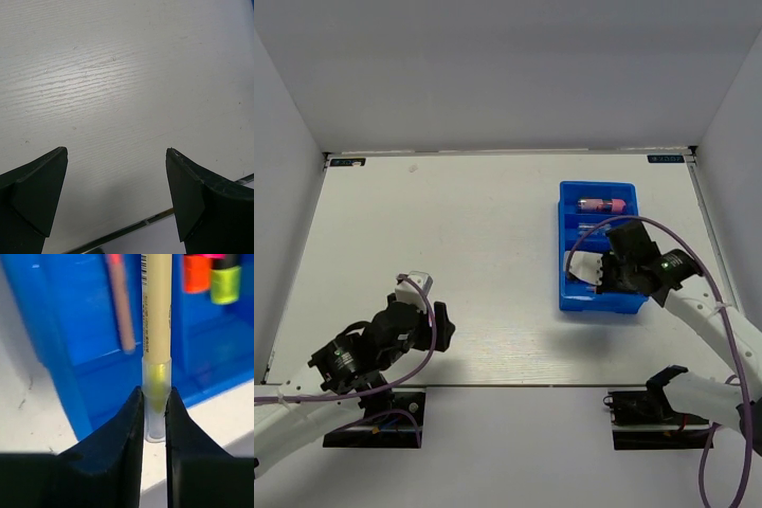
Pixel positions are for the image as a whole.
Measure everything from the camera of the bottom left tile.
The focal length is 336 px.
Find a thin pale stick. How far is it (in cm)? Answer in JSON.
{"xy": [157, 273], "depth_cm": 11.7}
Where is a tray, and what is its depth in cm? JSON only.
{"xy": [25, 273], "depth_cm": 14.2}
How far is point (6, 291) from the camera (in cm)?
22.4
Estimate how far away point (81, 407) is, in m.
0.197
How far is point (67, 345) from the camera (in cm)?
26.4
